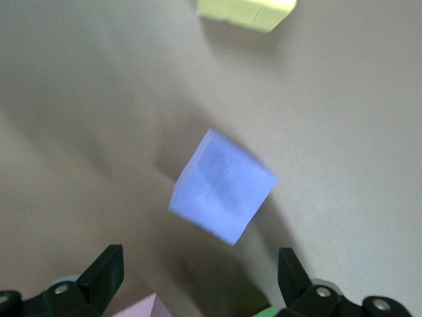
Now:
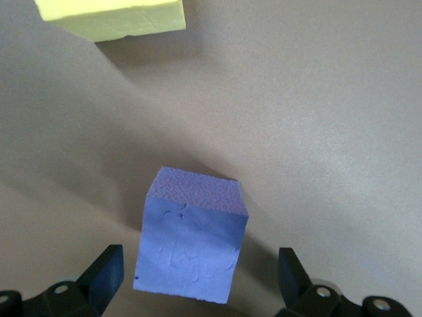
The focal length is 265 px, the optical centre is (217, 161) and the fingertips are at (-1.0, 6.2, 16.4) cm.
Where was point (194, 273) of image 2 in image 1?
[220, 211]
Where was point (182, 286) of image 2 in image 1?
[208, 218]
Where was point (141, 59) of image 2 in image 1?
[226, 41]
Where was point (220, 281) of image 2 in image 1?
[237, 224]
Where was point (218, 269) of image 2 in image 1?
[240, 213]
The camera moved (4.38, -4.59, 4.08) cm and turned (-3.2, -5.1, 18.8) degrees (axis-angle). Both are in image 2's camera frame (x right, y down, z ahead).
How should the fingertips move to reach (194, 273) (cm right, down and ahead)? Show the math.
Same point in image 1: (220, 211)
Lens distortion: small
Corrected for the turn = (220, 211) rotated by (3.2, 5.1, -18.8) degrees = (257, 189)
Disparity in y = 189 - 273 = -84 px
Pixels from centre = 189 - 161 = 28 px
Depth = (focal length · move down - pixels from centre · move ahead) / disparity = (265 · (-4.59) - 28 · 4.08) / (-84) = (-1216.35 - 114.24) / (-84) = -1330.59 / (-84) = 15.8 cm
Right of the camera = (x - centre x) · depth / focal length = (194 - 217) · 15.8 / 265 = -1.4 cm
Down from the camera = (y - centre y) · depth / focal length = (273 - 161) · 15.8 / 265 = 6.7 cm
Offset = (right, down, depth) - fingertips = (-1.4, 6.7, 15.8) - (-1.0, 6.2, 16.4) = (-0.4, 0.5, -0.6) cm
Between the fingers? yes
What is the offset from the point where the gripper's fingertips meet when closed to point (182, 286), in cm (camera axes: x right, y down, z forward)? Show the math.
Same point in image 1: (208, 218)
Lens distortion: small
Corrected for the turn = (208, 218) rotated by (3.2, 5.1, -18.8) degrees = (248, 199)
Disparity in y = 199 - 286 = -87 px
Pixels from centre = 199 - 161 = 38 px
Depth = (focal length · move down - pixels from centre · move ahead) / disparity = (265 · (-4.59) - 38 · 4.08) / (-87) = (-1216.35 - 155.04) / (-87) = -1371.39 / (-87) = 15.8 cm
Right of the camera = (x - centre x) · depth / focal length = (182 - 217) · 15.8 / 265 = -2.1 cm
Down from the camera = (y - centre y) · depth / focal length = (286 - 161) · 15.8 / 265 = 7.5 cm
Offset = (right, down, depth) - fingertips = (-2.1, 7.5, 15.8) - (-1.0, 6.2, 16.4) = (-1.1, 1.3, -0.6) cm
Between the fingers? maybe
